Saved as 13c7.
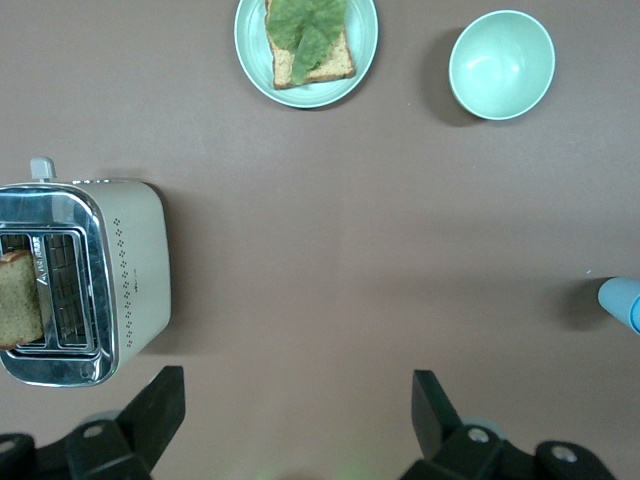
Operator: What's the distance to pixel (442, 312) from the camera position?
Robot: Close to 620mm.
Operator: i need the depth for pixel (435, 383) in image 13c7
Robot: That's 136mm.
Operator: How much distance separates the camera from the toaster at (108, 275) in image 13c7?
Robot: The camera is 450mm from the toaster at (108, 275) in image 13c7.
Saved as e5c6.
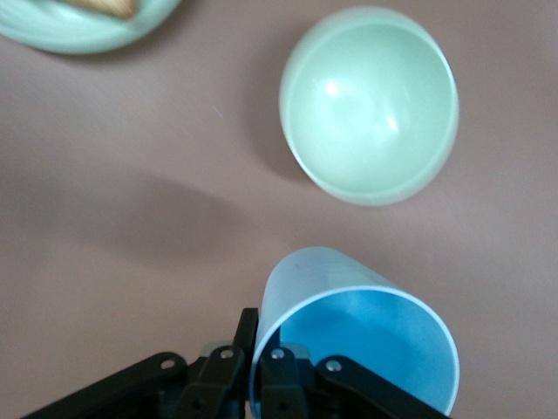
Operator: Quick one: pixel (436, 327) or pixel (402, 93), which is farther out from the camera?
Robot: It's pixel (402, 93).
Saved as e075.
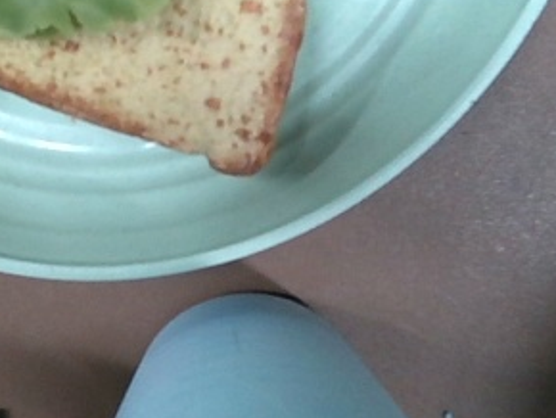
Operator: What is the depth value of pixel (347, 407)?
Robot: 129mm.
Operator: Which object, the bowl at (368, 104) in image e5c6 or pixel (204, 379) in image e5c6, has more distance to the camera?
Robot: the bowl at (368, 104) in image e5c6
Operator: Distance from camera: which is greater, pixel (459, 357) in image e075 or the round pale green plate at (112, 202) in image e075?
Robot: Pixel (459, 357) in image e075 is deeper.
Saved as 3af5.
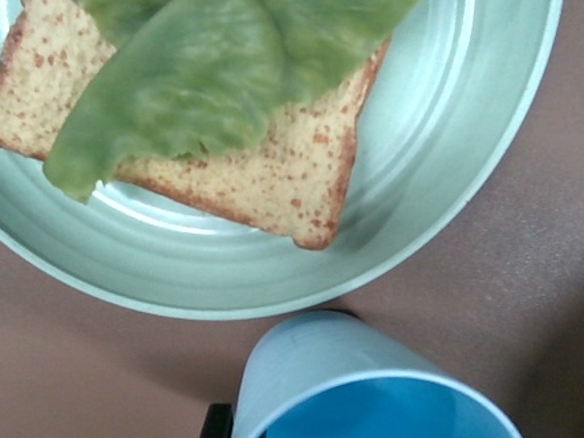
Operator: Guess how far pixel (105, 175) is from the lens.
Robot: 148mm, roughly.
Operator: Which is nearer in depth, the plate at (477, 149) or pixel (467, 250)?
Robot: The plate at (477, 149) is closer to the camera.
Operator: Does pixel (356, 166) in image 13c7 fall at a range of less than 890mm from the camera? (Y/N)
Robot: Y.
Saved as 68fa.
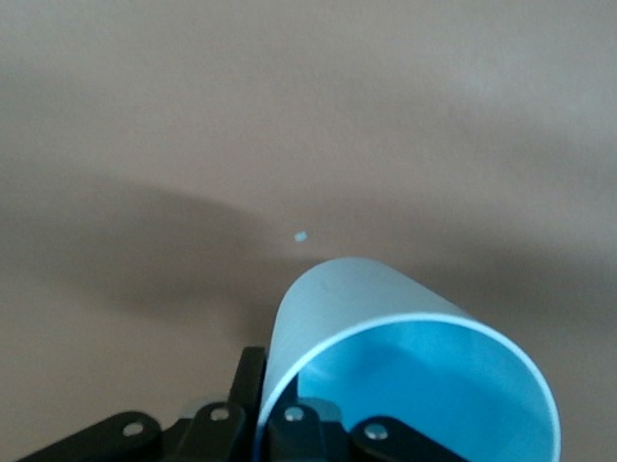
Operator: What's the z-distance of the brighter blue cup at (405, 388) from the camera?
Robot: It's 198mm away.
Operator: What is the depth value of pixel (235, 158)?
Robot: 282mm or so.
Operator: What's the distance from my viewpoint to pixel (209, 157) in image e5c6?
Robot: Somewhere near 291mm.
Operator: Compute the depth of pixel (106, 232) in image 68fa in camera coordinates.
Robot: Looks like 284mm.
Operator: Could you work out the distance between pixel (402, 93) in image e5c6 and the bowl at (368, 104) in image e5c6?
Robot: Approximately 28mm.
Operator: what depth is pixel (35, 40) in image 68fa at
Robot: 251mm or so.
